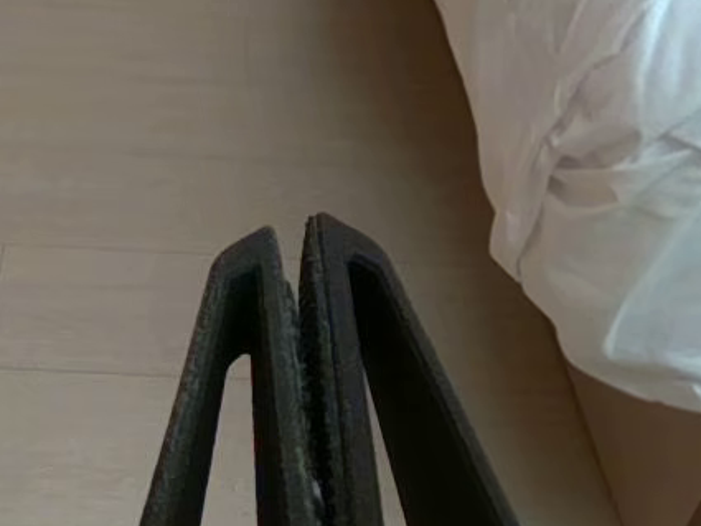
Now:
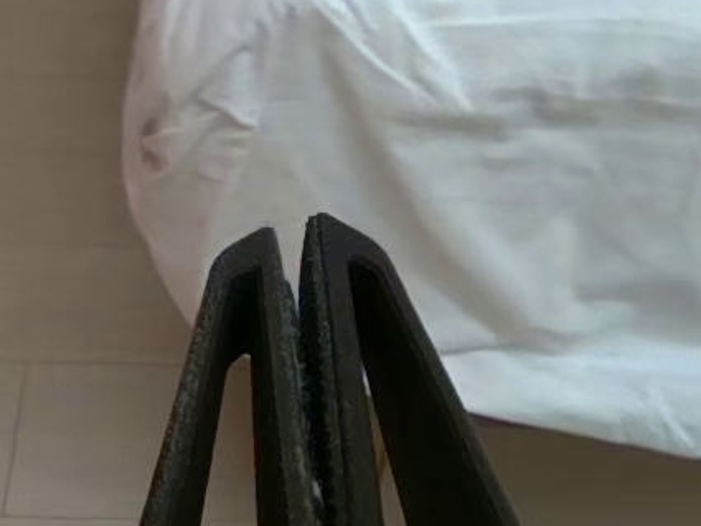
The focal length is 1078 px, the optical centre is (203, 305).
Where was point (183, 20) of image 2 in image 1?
[663, 55]
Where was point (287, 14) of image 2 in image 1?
out of view
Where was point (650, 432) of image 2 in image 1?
out of view
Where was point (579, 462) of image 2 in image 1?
out of view
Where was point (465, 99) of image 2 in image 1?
out of view
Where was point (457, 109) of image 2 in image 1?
out of view
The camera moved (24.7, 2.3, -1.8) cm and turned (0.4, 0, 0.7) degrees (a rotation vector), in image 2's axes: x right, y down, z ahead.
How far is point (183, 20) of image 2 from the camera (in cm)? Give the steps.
Same point in image 1: (663, 55)
Lens distortion: small
With the camera's turn undone = (663, 55) rotated by (-0.4, 0, -0.7) degrees = (659, 57)
Parallax in x = 659 - 183 = 476 px
Pixels from centre = 659 - 203 = 456 px
Depth = (focal length · move right - pixels from centre · move ahead) / parallax = (1078 · 24.7 - 456 · (-1.8)) / 476 = (26626.6 - (-820.8)) / 476 = 27447.4 / 476 = 57.7 cm
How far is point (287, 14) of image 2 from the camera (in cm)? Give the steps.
Same point in image 1: out of view, so can't triangulate
Estimated depth ≈ 55.2 cm
